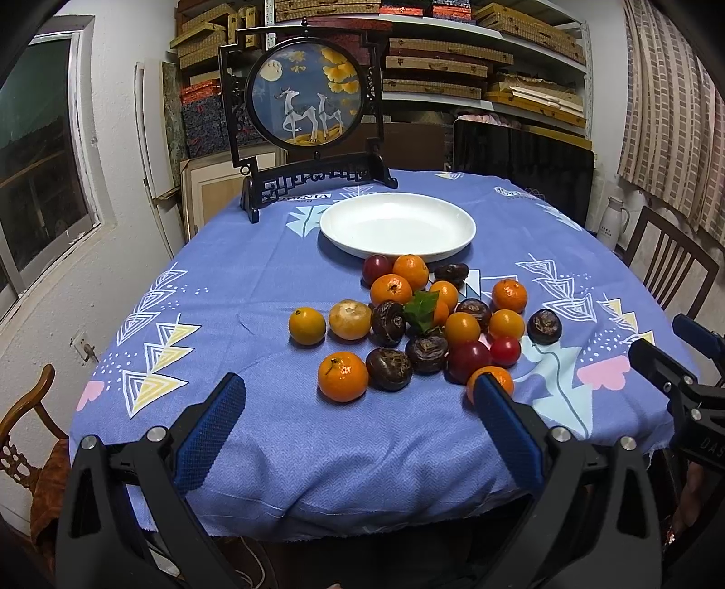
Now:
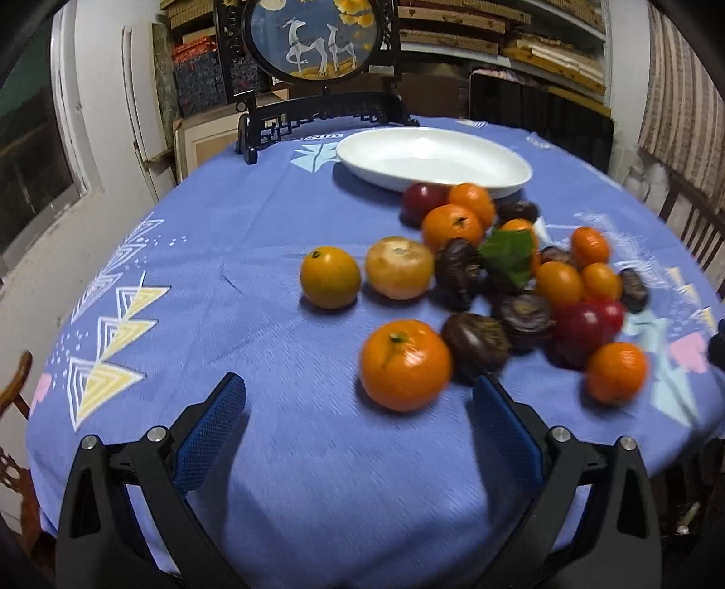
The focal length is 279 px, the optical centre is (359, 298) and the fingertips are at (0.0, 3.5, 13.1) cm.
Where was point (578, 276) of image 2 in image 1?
[478, 321]
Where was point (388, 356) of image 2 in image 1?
[329, 369]
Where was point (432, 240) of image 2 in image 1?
[375, 301]
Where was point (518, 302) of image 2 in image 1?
[424, 341]
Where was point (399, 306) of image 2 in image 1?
[349, 344]
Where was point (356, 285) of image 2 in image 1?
[323, 331]
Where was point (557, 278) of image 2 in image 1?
[459, 324]
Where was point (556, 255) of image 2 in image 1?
[473, 305]
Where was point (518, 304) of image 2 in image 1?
[424, 342]
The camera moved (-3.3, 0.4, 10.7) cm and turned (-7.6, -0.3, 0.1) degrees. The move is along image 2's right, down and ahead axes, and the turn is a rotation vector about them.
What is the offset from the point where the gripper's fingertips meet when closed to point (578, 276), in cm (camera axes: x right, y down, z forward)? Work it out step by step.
In image 1: (478, 321)
Lens distortion: too large to triangulate
Depth ≈ 14.3 cm
Right of the camera ≈ 14.6 cm
Down from the camera ≈ -1.5 cm
From the fingertips = (right, down, depth) − fingertips = (14.6, -1.5, 14.3) − (0.0, 3.5, 13.1) = (14.6, -5.0, 1.2) cm
Between the fingers? no
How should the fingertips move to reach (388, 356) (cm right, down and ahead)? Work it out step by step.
In image 1: (329, 369)
Lens distortion: small
Without the rotation = (329, 369) rotated by (7.6, 0.3, -0.1) degrees = (331, 331)
Shift in x = 331 − 388 = -57 px
Pixels from centre = 331 − 359 = -28 px
Depth = (focal length × move right − pixels from centre × move ahead) ÷ shift = (279 × (-3.3) − (-28) × 10.7) ÷ (-57) = (-920.7 − (-299.6)) ÷ (-57) = -621.1 ÷ (-57) = 10.9 cm
Right of the camera = (x − centre x) × depth ÷ focal length = (388 − 359) × 10.9 ÷ 279 = 1.1 cm
Down from the camera = (y − centre y) × depth ÷ focal length = (356 − 298) × 10.9 ÷ 279 = 2.3 cm
From the fingertips = (right, down, depth) − fingertips = (1.1, 2.3, 10.9) − (0.0, 3.5, 13.1) = (1.1, -1.2, -2.2) cm
Between the fingers? maybe
